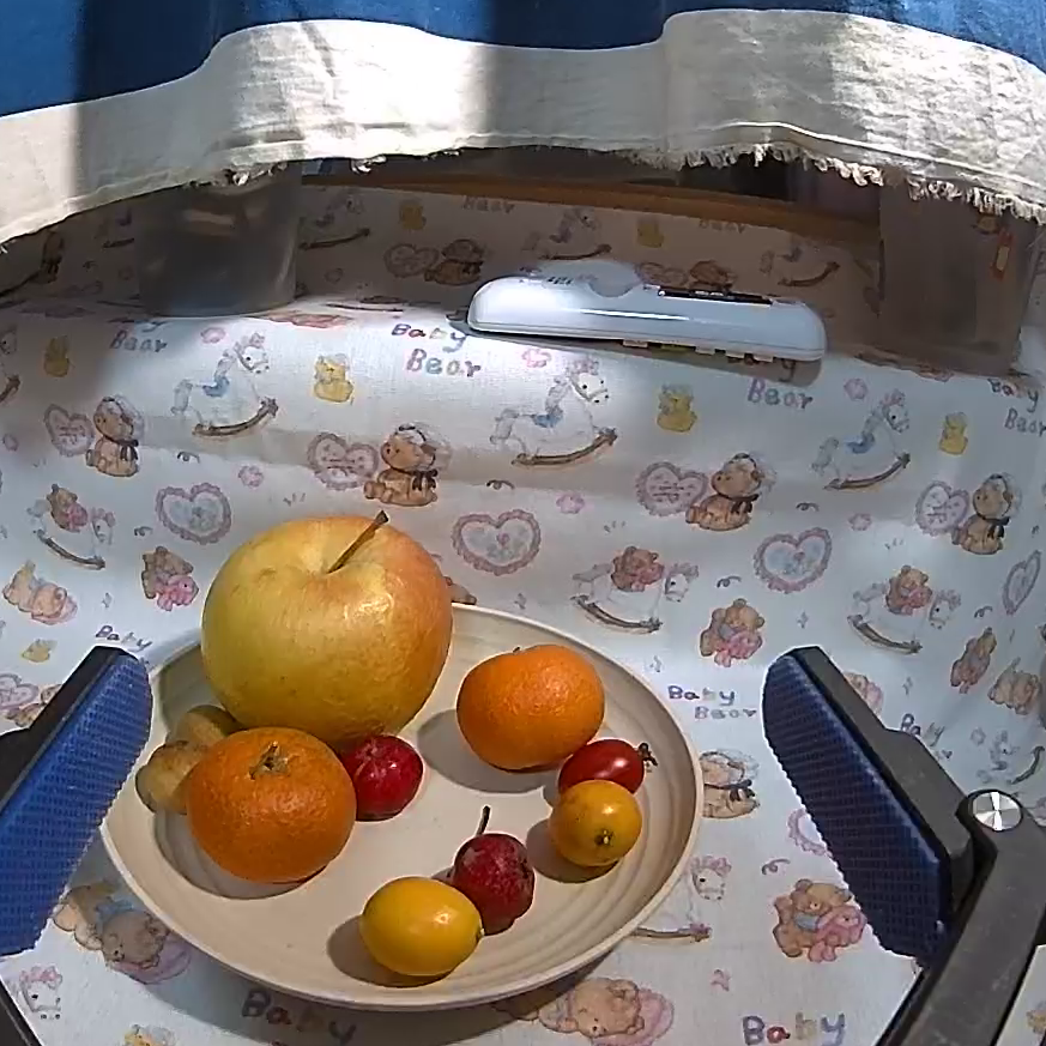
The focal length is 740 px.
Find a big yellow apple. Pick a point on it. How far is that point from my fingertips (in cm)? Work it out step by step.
Where the fingertips would meet: at (467, 640), depth ≈ 12.9 cm
Big yellow apple: at (316, 648), depth ≈ 21.4 cm
Ahead = object depth - fingertip depth = 21.4 - 12.9 = 8.5 cm
Right of the fingertips ≈ -4.5 cm
Down from the fingertips ≈ 2.7 cm
Straight-line distance = sqrt(ahead^2 + right^2 + down^2) = sqrt(8.5^2 + (-4.5)^2 + 2.7^2) = 10.0 cm
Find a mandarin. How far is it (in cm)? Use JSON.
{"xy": [530, 708], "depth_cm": 22.5}
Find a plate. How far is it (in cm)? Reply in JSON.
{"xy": [283, 936], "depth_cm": 16.6}
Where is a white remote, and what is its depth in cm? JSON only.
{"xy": [590, 297], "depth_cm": 27.2}
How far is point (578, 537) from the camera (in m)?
0.299
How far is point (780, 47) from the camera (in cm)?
19.5
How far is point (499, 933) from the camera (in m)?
0.173
